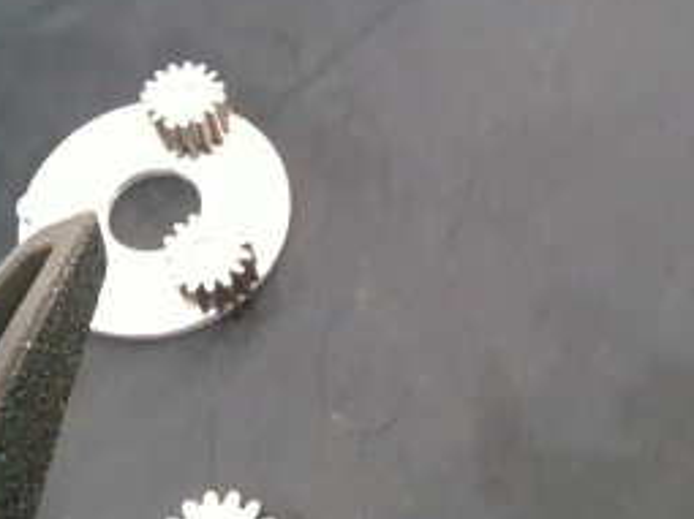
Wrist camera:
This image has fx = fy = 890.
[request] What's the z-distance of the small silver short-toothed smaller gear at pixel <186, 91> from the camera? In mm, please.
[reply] 453
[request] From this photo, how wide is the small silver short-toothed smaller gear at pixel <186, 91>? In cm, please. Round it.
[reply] 4
